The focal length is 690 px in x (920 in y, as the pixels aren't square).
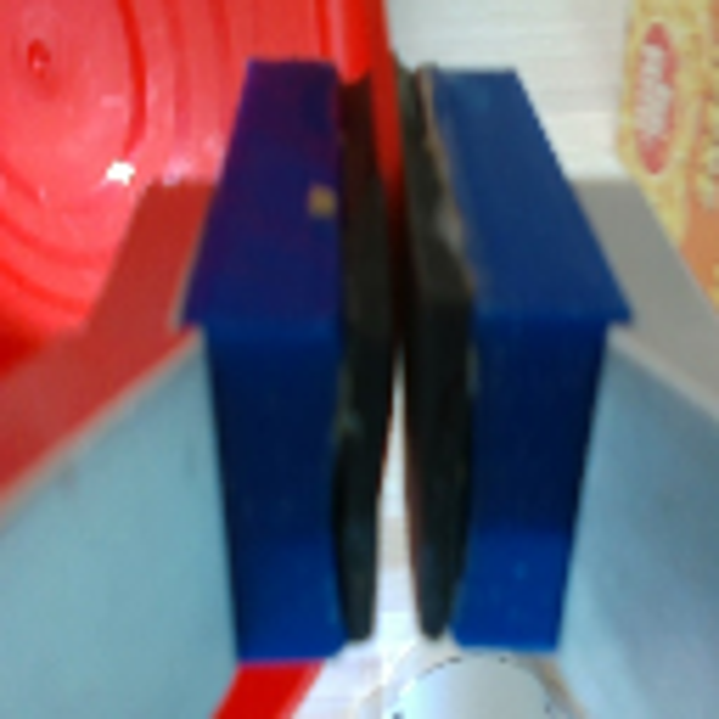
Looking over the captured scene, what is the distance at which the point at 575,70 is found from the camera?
352mm

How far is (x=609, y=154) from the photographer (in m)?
0.367

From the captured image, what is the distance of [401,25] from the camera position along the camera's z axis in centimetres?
34.4

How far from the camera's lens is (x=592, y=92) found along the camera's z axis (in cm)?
35.7

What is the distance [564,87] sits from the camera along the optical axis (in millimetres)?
354

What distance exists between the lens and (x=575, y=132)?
36.2cm
